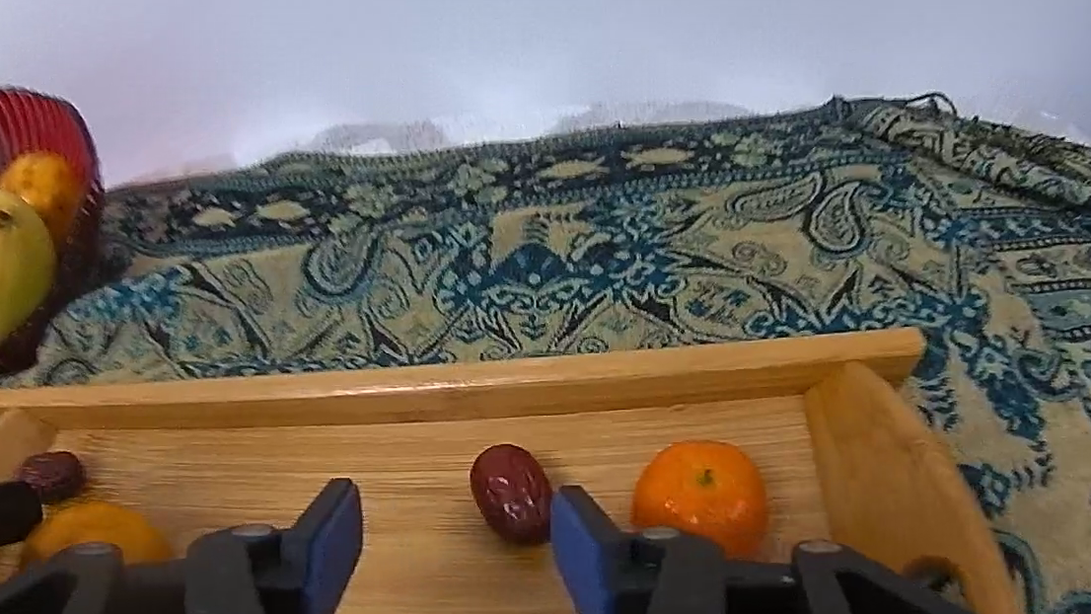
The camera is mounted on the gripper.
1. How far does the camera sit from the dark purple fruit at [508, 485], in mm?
205 millimetres
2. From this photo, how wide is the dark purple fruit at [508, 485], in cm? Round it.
2 centimetres
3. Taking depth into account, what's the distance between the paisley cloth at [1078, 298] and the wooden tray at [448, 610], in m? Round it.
0.29 metres
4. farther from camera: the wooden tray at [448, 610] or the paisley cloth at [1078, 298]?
the paisley cloth
